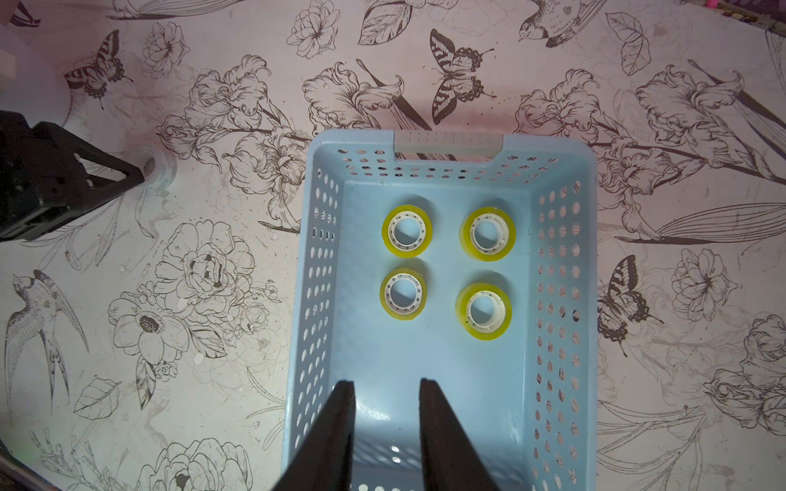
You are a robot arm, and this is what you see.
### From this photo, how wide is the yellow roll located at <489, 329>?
51 mm.

